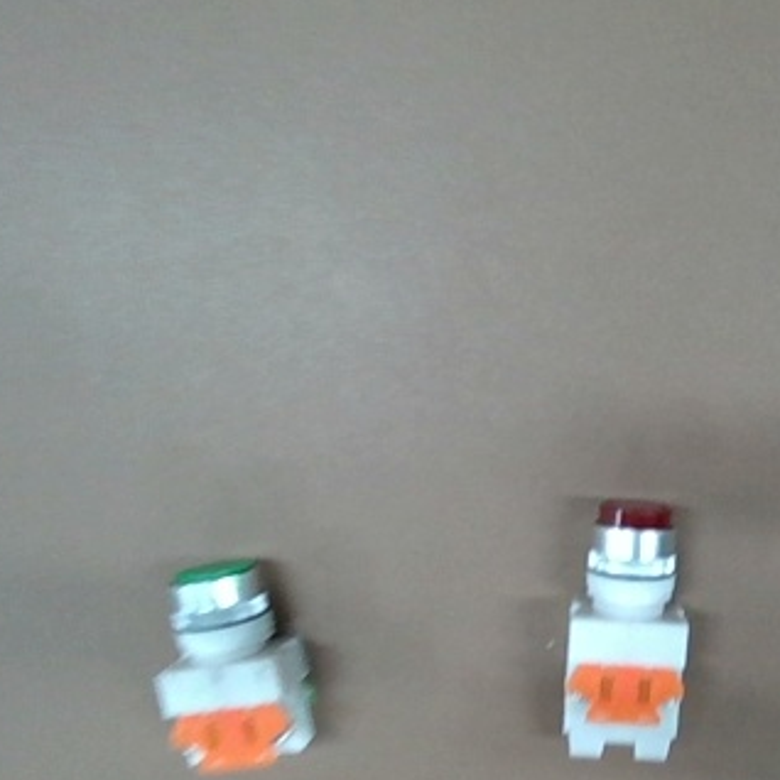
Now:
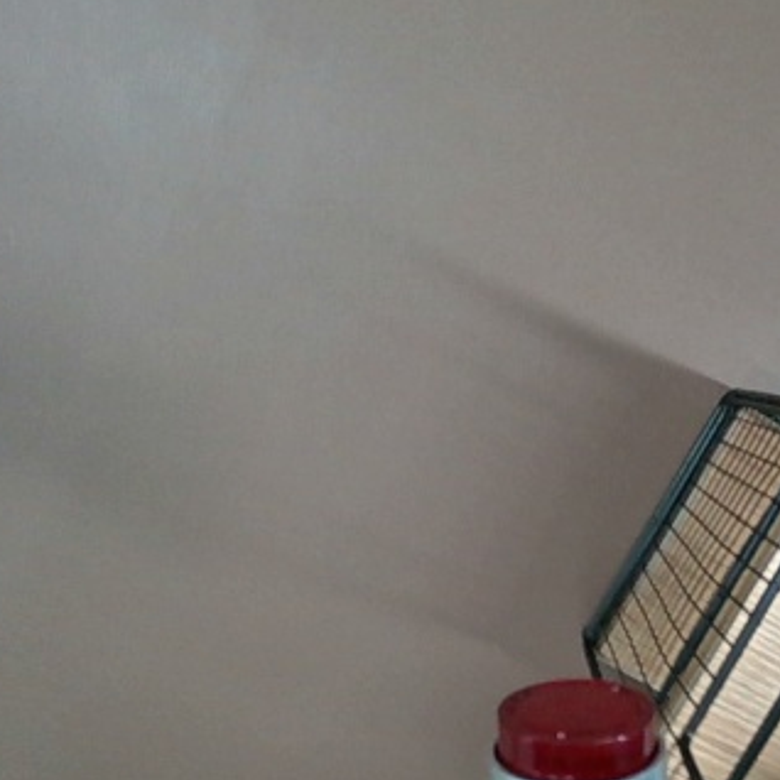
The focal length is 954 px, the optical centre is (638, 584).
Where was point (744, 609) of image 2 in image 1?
out of view
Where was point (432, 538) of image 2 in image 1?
out of view
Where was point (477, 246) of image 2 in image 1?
out of view
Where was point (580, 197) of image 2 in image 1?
out of view
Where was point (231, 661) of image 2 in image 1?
out of view
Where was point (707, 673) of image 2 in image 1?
out of view
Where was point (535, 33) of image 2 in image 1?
out of view
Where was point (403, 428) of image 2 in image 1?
out of view
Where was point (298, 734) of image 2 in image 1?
out of view
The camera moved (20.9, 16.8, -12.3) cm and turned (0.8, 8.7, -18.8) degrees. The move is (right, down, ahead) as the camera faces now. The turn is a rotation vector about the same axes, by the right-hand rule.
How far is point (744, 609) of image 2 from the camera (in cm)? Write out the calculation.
In image 1: out of view, so can't triangulate
Estimated depth: about 33.8 cm
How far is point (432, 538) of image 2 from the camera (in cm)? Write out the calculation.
In image 1: out of view, so can't triangulate
Estimated depth: about 49.6 cm
